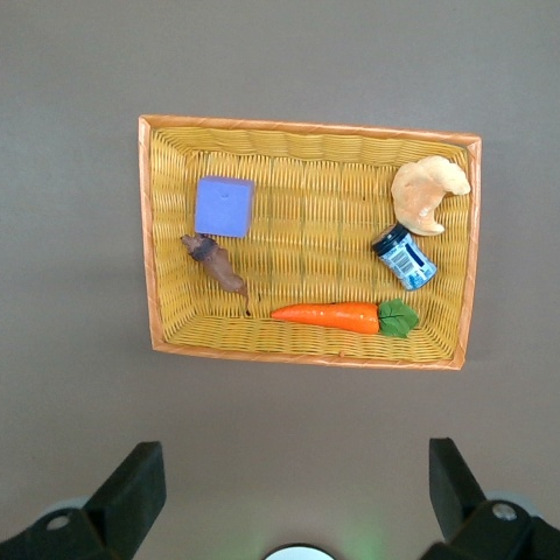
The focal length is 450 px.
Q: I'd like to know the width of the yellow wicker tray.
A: Maybe 39.1 centimetres.
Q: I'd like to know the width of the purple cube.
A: Maybe 6.3 centimetres.
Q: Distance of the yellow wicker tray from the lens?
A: Roughly 57.2 centimetres from the viewpoint.
